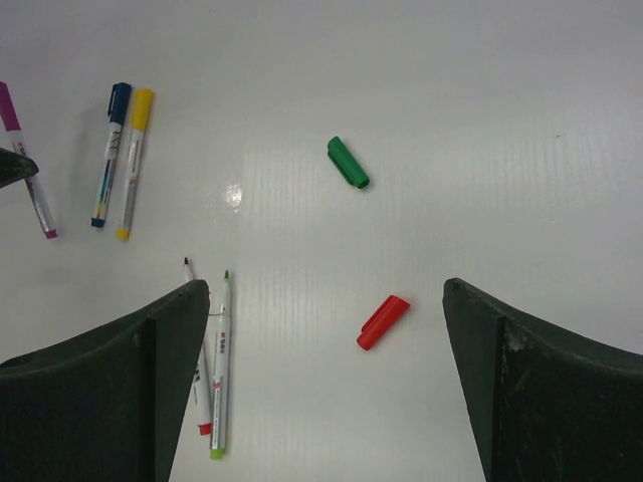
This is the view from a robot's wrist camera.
Prompt: If a laser pointer held at the green cap at (340,155) put its dot on the purple cap at (7,112), in which direction across the image was it shining, left or right?
(A) left
(B) right
Response: A

Prompt: As the camera sees it, on which side, right or left, is the red cap at (394,306) free to be touched without a sideways swipe also catching the purple cap at (7,112)?
(A) left
(B) right
Response: B

Prompt: Turn the image upside down: which of the purple cap at (7,112) or the red cap at (394,306) would now appear lower?
(A) the red cap
(B) the purple cap
Response: B

